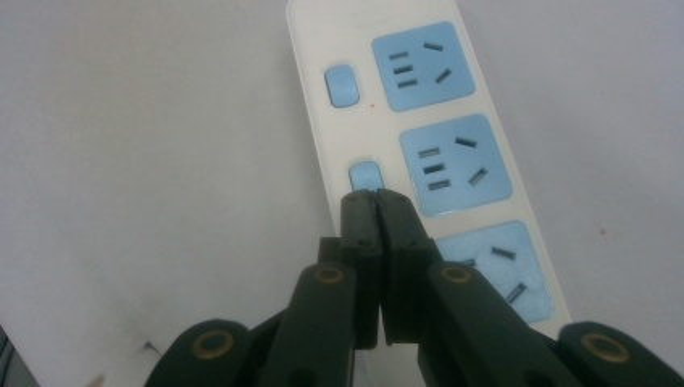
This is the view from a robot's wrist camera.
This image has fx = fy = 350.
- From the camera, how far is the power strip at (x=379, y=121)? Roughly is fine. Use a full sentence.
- The camera is separated from the power strip at (x=379, y=121) by 13 centimeters.
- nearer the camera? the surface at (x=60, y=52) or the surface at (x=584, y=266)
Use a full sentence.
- In the comparison between the surface at (x=60, y=52) and the surface at (x=584, y=266), the closer to the camera is the surface at (x=584, y=266).
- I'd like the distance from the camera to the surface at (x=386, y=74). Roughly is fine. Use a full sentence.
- The surface at (x=386, y=74) sits 14 centimeters from the camera.
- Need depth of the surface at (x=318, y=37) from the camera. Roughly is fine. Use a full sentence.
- The surface at (x=318, y=37) lies at roughly 14 centimeters from the camera.
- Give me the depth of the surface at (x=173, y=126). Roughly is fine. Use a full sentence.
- The surface at (x=173, y=126) has a depth from the camera of 17 centimeters.
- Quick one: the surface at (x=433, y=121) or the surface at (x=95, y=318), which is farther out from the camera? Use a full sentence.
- In this photo, of the surface at (x=95, y=318) and the surface at (x=433, y=121), the more distant one is the surface at (x=95, y=318).
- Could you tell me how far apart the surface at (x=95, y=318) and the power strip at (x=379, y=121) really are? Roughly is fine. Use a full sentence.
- The distance of the surface at (x=95, y=318) from the power strip at (x=379, y=121) is about 15 centimeters.
